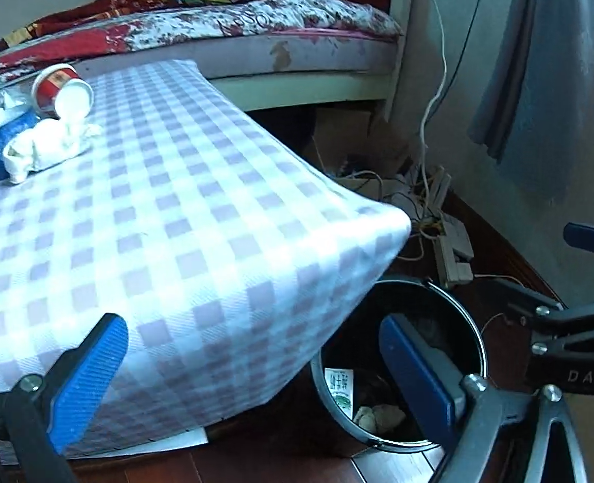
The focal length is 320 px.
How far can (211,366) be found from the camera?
0.19 meters

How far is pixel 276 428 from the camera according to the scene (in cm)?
47.3

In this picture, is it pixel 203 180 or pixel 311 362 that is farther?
pixel 311 362

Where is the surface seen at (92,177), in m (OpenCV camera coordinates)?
(-0.156, -0.049, 0.202)

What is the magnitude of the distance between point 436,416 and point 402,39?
41.97 inches

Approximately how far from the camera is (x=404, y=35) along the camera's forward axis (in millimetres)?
809

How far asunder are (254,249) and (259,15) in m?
0.69

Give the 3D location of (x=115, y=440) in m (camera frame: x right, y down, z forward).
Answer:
(-0.166, 0.198, 0.223)

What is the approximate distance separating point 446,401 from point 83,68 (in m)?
0.71

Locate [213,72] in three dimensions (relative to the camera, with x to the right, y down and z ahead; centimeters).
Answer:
(-17.8, -38.0, 62.0)

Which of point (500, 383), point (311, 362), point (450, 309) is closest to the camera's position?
point (311, 362)

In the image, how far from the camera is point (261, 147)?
24.1 cm

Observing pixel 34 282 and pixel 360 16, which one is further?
pixel 360 16

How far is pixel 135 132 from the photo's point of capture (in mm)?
257

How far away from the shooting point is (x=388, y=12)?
0.80m

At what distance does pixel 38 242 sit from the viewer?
0.490 feet

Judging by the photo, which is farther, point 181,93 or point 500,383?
point 500,383

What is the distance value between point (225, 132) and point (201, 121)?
0.04 meters

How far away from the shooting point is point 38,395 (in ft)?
0.18

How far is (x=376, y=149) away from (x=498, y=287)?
2.931 ft

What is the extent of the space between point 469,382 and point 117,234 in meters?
0.18

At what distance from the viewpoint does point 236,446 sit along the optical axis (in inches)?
17.30

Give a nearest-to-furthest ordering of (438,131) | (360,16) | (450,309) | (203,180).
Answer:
(203,180) < (450,309) < (360,16) < (438,131)
